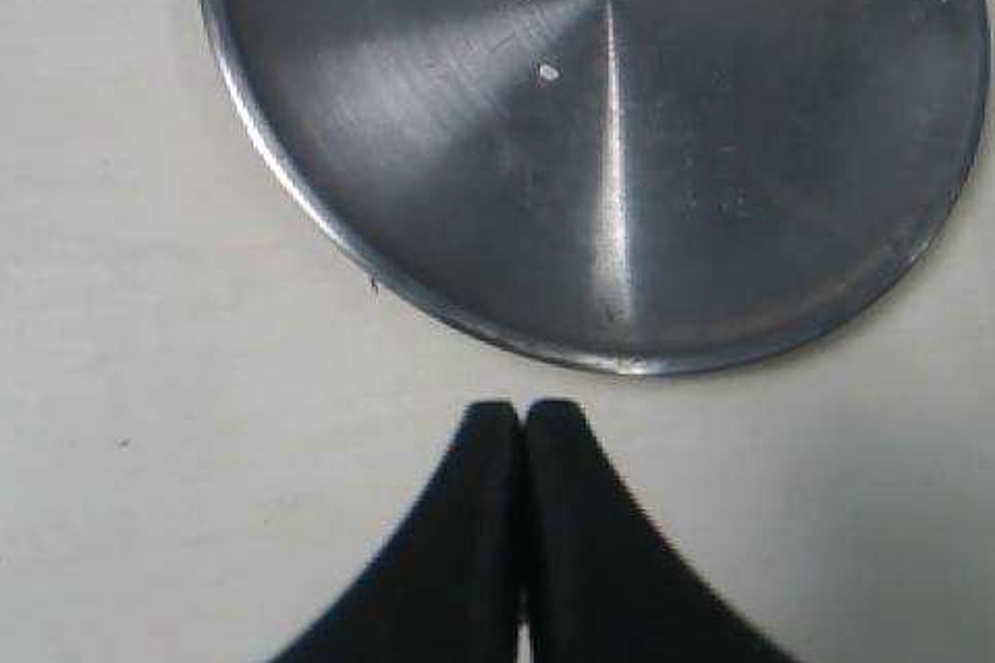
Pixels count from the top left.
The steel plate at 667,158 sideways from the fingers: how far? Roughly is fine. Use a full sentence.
To be in line with the steel plate at 667,158, the fingertips should slide 4 cm right.
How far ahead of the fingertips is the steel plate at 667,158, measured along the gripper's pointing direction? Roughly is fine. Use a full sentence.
Along the tool axis, the steel plate at 667,158 sits beyond the tool tip by 14 cm.
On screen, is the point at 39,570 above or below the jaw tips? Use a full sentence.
In the picture, the point at 39,570 is below the jaw tips.
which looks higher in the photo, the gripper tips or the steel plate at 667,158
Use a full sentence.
The steel plate at 667,158 is higher in the photo.
